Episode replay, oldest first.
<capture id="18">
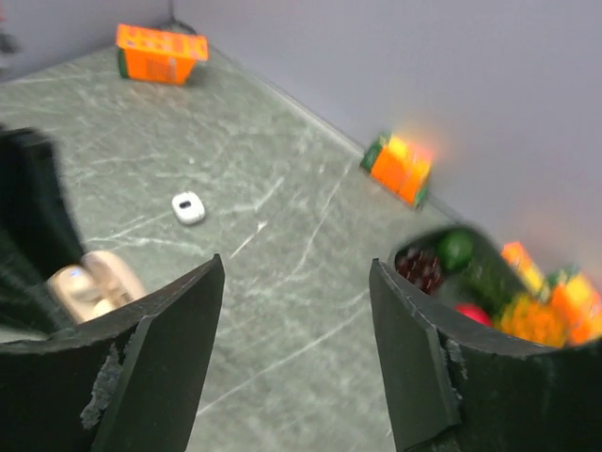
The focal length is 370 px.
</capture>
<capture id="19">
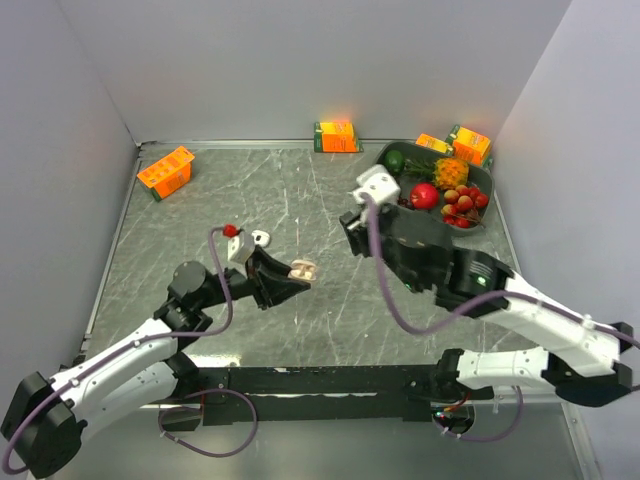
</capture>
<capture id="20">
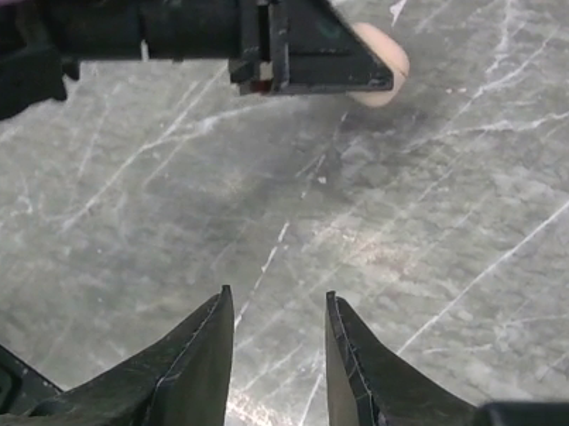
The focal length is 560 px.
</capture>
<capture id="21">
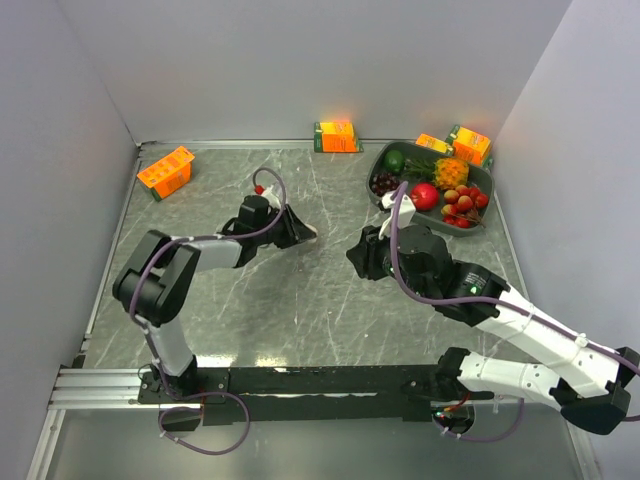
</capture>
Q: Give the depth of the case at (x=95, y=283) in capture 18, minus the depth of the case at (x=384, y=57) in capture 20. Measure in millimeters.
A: -152 mm
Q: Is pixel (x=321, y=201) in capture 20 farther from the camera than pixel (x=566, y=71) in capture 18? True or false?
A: false
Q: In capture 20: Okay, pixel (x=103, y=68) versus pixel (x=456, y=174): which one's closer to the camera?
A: pixel (x=456, y=174)
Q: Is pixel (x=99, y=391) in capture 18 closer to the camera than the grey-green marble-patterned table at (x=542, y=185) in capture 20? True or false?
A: true
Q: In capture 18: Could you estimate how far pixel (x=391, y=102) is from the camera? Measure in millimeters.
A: 739 mm
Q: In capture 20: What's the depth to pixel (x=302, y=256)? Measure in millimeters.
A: 436 mm
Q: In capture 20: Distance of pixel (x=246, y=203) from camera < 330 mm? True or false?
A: false
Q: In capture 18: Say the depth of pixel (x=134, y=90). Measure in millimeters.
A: 717 mm
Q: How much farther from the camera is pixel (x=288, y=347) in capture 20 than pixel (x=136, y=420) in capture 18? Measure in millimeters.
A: 343 mm
